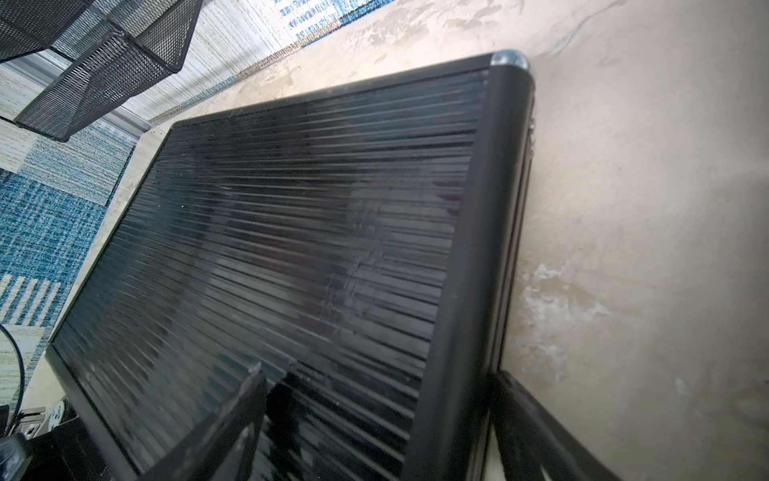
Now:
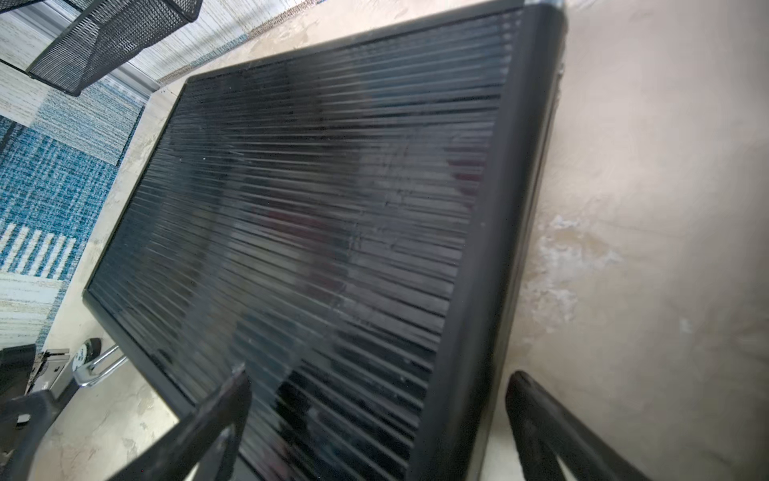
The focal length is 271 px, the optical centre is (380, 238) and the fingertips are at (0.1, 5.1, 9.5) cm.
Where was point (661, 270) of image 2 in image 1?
[650, 323]
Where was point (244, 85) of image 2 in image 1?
[229, 130]
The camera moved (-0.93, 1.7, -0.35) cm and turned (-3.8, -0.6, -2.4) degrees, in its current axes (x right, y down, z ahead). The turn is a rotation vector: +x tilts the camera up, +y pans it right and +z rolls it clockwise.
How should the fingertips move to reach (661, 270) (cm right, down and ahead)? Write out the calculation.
Match in image 1: (650, 323)
Lens distortion: small
Corrected for the turn = (650, 323) rotated by (3.8, 0.6, 2.4) degrees = (647, 315)
Parallax in y = 315 - 270 = 45 px
Pixels from centre = 315 - 238 = 77 px
Depth = (focal length × move down - pixels from centre × move ahead) / parallax = (271 × 1.7 - 77 × (-0.35)) / 45 = (460.7 - (-26.95)) / 45 = 487.65 / 45 = 10.8 cm
Right of the camera = (x - centre x) × depth / focal length = (661 - 380) × 10.8 / 271 = 11.2 cm
Down from the camera = (y - centre y) × depth / focal length = (270 - 238) × 10.8 / 271 = 1.3 cm
From the fingertips = (right, down, depth) - fingertips = (11.2, 1.3, 10.8) - (0.1, 5.1, 9.5) = (11.1, -3.8, 1.3) cm
Between the fingers? no
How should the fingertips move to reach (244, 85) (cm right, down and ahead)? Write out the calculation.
Match in image 1: (229, 130)
Lens distortion: small, but non-square pixels can throw off triangulation
Depth by eye ≈ 21.0 cm
Right of the camera ≈ -10.5 cm
Down from the camera ≈ -11.0 cm
From the fingertips = (right, down, depth) - fingertips = (-10.5, -11.0, 21.0) - (0.1, 5.1, 9.5) = (-10.6, -16.1, 11.5) cm
Between the fingers? no
